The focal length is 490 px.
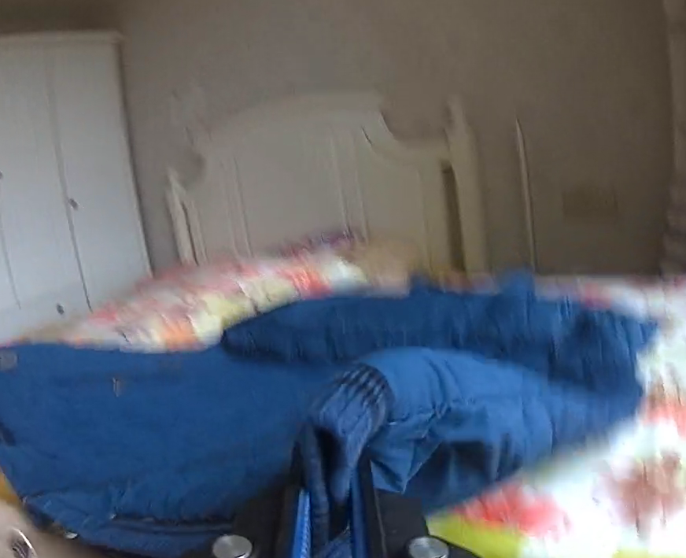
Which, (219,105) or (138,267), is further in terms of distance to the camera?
(138,267)

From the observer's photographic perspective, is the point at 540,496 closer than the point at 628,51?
Yes

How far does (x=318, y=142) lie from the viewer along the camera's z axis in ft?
5.70

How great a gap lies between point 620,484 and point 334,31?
1730 mm

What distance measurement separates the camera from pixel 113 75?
7.575ft

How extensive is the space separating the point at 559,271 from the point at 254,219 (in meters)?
1.21

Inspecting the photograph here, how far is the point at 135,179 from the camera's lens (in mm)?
2434

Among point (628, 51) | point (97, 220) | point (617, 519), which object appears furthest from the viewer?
point (97, 220)

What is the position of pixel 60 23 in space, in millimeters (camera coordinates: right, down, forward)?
(-1543, -1490, 2142)

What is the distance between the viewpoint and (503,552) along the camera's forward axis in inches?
8.79

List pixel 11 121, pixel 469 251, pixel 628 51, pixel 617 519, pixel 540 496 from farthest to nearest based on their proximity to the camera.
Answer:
pixel 11 121 → pixel 469 251 → pixel 628 51 → pixel 540 496 → pixel 617 519

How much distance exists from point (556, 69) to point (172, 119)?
67.73 inches

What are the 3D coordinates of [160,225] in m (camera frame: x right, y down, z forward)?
(-0.928, -0.289, 2.379)

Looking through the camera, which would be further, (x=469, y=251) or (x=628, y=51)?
(x=469, y=251)

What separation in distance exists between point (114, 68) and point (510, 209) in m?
2.18

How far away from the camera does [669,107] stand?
106.9cm

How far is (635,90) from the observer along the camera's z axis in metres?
1.12

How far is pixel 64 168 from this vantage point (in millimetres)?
2116

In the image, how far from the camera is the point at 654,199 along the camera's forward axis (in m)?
1.16

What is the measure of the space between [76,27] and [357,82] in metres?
1.82

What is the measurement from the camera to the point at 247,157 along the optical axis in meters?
1.94

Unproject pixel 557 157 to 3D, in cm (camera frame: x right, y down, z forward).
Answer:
(62.3, -37.0, 131.0)

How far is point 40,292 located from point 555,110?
2.23m
